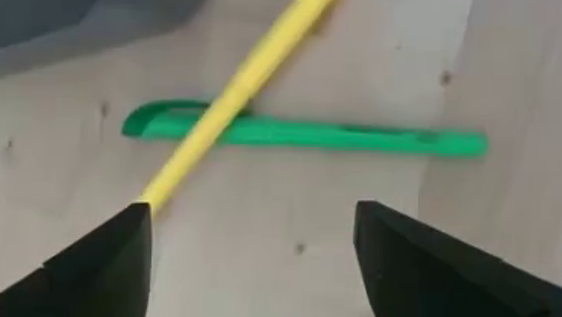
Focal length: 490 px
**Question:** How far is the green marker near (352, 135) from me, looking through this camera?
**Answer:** 196 millimetres

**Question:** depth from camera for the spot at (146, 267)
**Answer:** 97 millimetres

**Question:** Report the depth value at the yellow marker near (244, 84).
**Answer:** 197 millimetres

